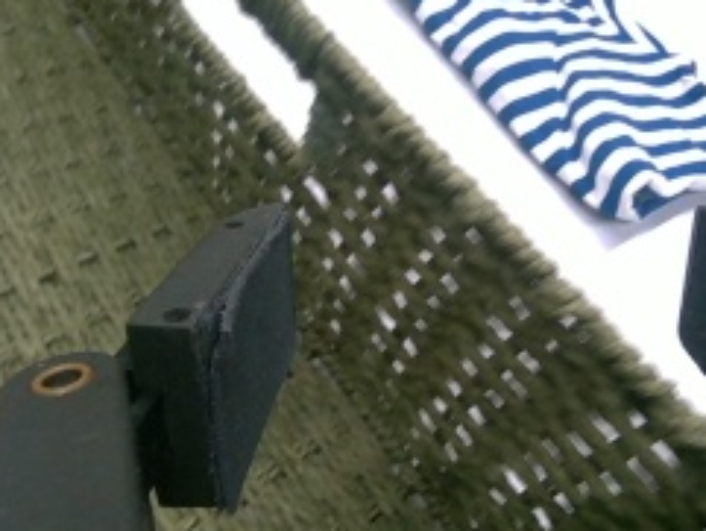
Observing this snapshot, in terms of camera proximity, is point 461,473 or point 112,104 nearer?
point 461,473

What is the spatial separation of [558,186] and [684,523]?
21.7 cm

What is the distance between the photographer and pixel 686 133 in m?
0.340

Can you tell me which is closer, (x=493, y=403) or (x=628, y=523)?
(x=628, y=523)

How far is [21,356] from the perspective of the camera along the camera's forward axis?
213 millimetres

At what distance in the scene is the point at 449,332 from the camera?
162 millimetres

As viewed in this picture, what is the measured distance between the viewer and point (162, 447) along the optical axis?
0.075 m

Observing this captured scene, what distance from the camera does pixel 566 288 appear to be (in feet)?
0.405

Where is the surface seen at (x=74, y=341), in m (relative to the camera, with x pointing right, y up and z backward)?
(-0.090, -0.025, -0.218)

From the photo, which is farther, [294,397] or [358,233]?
[294,397]

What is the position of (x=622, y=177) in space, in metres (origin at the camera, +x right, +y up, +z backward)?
(0.127, 0.041, -0.286)

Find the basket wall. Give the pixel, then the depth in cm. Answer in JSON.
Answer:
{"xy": [449, 315], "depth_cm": 15.8}

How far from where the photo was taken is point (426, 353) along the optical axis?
0.574 feet

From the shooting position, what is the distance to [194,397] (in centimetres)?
7.3

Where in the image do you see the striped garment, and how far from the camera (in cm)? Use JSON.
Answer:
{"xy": [581, 71], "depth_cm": 33.7}

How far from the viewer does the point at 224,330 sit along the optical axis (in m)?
0.077

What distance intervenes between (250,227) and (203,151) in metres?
0.160

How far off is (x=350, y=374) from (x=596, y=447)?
10.5cm

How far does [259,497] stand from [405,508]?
0.154 feet
